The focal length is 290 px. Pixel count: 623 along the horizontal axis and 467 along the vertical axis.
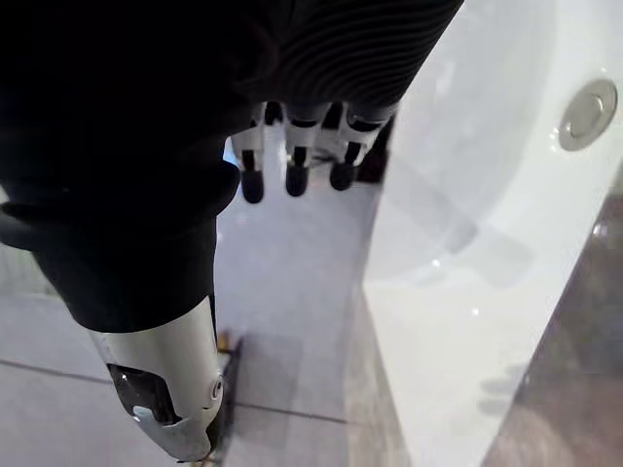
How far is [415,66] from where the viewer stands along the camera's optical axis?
76mm

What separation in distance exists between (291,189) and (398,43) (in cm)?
10.2

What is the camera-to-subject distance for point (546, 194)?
0.763ft

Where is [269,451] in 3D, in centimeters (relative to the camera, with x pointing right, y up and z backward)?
(-8.1, -48.5, -68.8)

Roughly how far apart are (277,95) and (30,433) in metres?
0.991

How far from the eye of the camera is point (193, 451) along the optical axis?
3.66 inches

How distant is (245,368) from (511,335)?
0.546 m

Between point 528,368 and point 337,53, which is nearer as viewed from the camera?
point 337,53

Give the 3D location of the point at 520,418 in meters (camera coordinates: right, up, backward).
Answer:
(0.119, -0.095, -0.160)

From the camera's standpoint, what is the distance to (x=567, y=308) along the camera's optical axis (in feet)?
0.547

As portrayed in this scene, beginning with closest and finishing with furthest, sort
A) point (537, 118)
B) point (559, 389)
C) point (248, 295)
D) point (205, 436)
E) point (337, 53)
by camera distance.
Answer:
1. point (337, 53)
2. point (205, 436)
3. point (559, 389)
4. point (537, 118)
5. point (248, 295)

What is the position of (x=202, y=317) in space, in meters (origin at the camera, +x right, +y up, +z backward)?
(-0.026, -0.019, -0.077)

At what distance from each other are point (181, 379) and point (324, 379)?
0.597 metres

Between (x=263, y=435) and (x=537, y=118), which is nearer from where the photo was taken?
(x=537, y=118)

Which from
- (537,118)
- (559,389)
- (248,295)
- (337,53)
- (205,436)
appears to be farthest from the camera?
(248,295)

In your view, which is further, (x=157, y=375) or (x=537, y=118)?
(x=537, y=118)

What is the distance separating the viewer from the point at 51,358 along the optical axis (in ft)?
2.041

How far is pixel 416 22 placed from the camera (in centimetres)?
6.0

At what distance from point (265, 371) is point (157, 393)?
60.3 cm

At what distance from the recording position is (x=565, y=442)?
13.1cm

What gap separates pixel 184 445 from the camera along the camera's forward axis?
0.089 m

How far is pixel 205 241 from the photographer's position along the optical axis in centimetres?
6.7

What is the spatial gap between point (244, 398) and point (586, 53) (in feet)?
2.409
